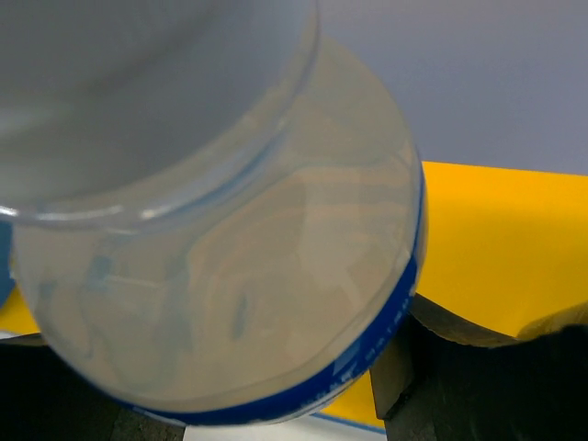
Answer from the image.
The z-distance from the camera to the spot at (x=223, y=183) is 8.4 inches.
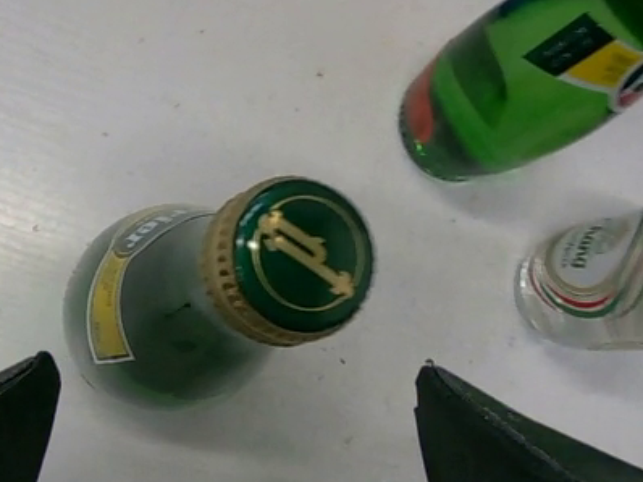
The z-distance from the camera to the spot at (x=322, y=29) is 13.0 inches.
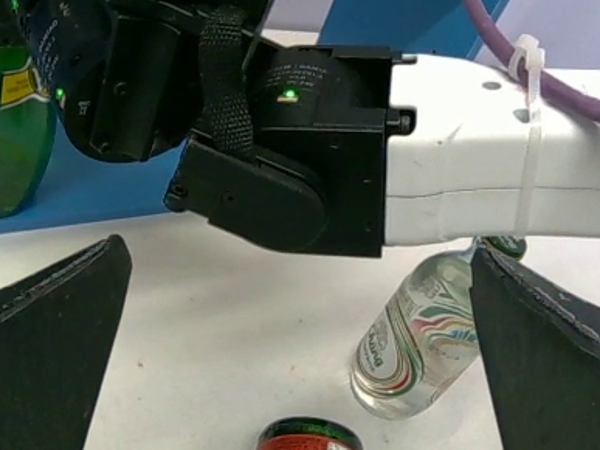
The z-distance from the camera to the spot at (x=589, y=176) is 7.8 inches.
